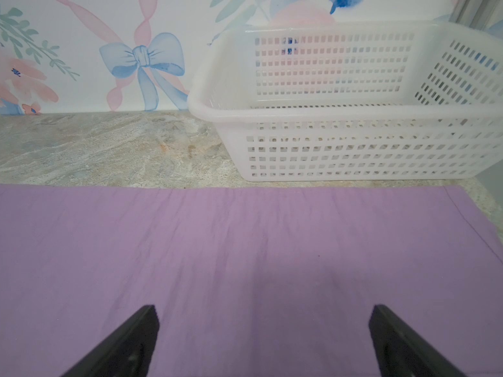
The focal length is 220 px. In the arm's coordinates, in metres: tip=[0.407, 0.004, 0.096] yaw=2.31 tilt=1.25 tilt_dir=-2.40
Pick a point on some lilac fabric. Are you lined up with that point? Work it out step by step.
Lilac fabric: at (264, 271)
Where the gripper would land, going straight down: (271, 358)
Error right in the image ≈ -0.006 m
Error up in the image ≈ 0.059 m
Image right, in the arm's axes = (cos(yaw), sin(yaw)) = (cos(2.31), sin(2.31)) = (-0.674, 0.739)
Image up, in the arm's axes = (-sin(yaw), cos(yaw)) = (-0.739, -0.674)
Move = error right × image right + error up × image up = -0.006 × (-0.674, 0.739) + 0.059 × (-0.739, -0.674) = (-0.040, -0.044) m
Goal = tip + move = (0.407, 0.004) + (-0.040, -0.044) = (0.367, -0.040) m
Distance to move = √((-0.040)² + (-0.044)²) = 0.059 m
Lined up (within 0.02 m)? 0.059 ≥ 0.02, so no
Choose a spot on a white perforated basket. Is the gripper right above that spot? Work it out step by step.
White perforated basket: at (391, 90)
Where the gripper would land, going straight down: (271, 358)
Error right in the image ≈ 0.212 m
Error up in the image ≈ 0.354 m
Image right, in the arm's axes = (cos(yaw), sin(yaw)) = (cos(2.31), sin(2.31)) = (-0.674, 0.739)
Image up, in the arm's axes = (-sin(yaw), cos(yaw)) = (-0.739, -0.674)
Move = error right × image right + error up × image up = 0.212 × (-0.674, 0.739) + 0.354 × (-0.739, -0.674) = (-0.404, -0.082) m
Goal = tip + move = (0.407, 0.004) + (-0.404, -0.082) = (0.003, -0.078) m
Distance to move = √((-0.404)² + (-0.082)²) = 0.412 m
Lined up (within 0.02 m)? 0.412 ≥ 0.02, so no
